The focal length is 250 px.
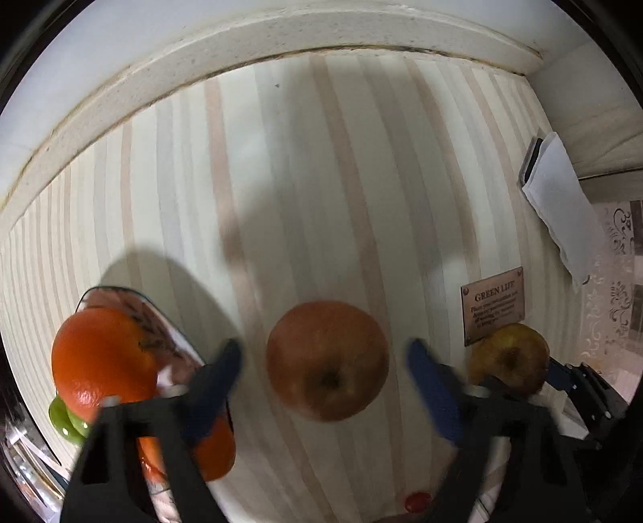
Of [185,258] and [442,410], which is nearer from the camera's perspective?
[442,410]

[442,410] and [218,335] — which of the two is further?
[218,335]

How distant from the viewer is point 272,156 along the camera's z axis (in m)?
0.15

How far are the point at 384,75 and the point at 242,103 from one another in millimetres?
112

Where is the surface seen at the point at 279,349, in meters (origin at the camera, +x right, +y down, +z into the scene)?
(-0.020, 0.036, 0.110)

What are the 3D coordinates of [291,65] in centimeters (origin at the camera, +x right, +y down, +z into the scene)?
(-2.4, -15.9, 13.9)

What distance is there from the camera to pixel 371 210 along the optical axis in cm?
15.3

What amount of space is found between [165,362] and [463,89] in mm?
329

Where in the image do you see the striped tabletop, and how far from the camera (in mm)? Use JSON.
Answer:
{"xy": [321, 181], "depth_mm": 149}

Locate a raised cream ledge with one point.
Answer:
(201, 52)

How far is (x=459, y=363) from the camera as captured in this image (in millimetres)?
167

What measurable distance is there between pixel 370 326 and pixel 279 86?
0.17 m

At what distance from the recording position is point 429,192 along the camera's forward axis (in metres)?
0.15

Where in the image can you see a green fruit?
(64, 420)

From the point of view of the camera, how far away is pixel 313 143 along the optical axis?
147mm

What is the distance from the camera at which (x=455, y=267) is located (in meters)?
0.16

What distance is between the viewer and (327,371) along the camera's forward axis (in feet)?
0.32

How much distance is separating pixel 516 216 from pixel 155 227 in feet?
0.94

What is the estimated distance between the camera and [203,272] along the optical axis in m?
0.15

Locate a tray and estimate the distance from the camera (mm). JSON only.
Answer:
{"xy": [160, 322], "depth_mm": 126}

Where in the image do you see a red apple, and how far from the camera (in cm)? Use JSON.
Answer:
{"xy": [327, 360], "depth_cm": 9.8}
